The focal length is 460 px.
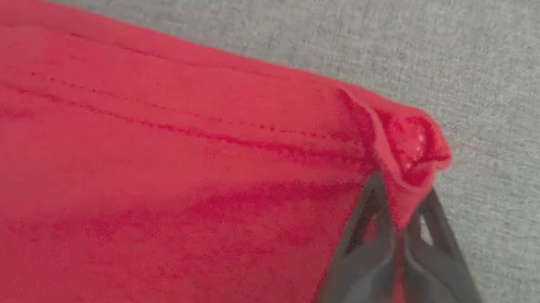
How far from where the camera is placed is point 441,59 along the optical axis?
14.7 cm

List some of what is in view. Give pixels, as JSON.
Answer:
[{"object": "garment", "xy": [66, 227]}]

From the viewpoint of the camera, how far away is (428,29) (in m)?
0.150

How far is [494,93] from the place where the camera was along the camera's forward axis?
5.56 inches

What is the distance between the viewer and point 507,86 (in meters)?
0.141

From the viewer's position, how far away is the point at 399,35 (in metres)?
0.151

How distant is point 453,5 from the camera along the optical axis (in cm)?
15.0

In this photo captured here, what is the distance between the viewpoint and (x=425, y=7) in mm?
151

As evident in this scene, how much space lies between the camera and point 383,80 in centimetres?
14.7
